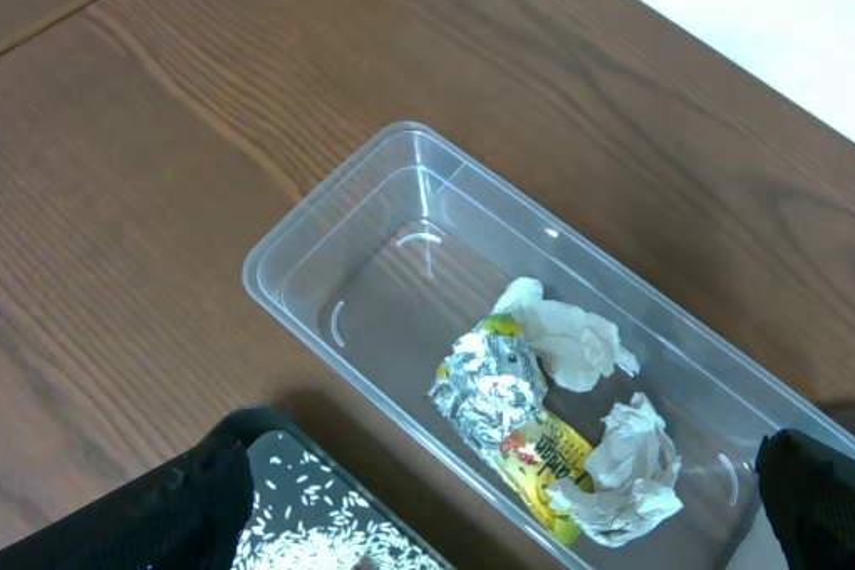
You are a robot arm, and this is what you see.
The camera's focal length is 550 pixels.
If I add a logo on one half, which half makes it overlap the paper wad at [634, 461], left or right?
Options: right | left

right

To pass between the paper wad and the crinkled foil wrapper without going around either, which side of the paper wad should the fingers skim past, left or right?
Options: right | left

left

